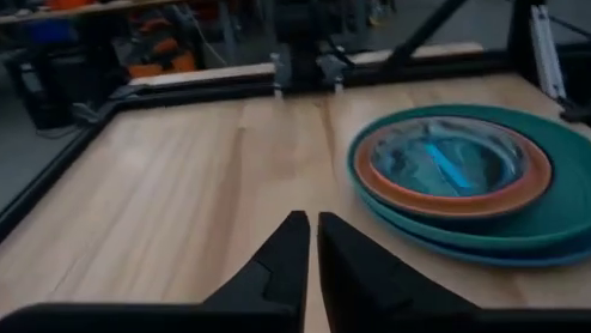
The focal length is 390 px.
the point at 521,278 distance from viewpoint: 0.33 m
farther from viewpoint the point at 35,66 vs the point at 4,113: the point at 4,113
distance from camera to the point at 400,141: 0.46 m
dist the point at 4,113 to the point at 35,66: 1.02 m
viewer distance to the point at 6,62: 2.63 m
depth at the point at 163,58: 2.66 m
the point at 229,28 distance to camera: 2.93 m
